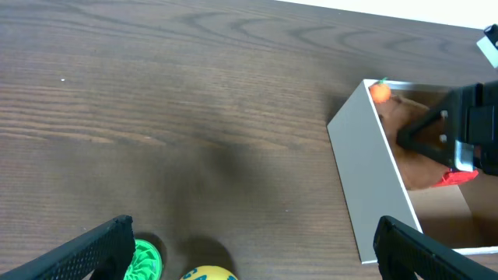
axial distance tip to the brown plush:
6.2 in
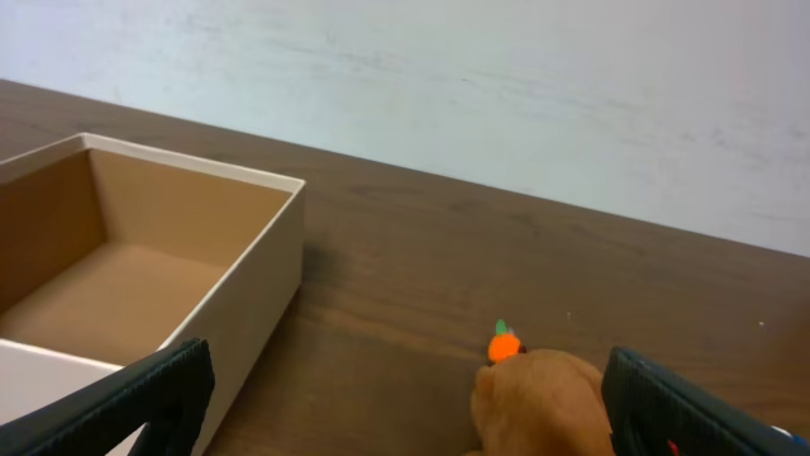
axial distance tip to the brown plush:
3.1 in
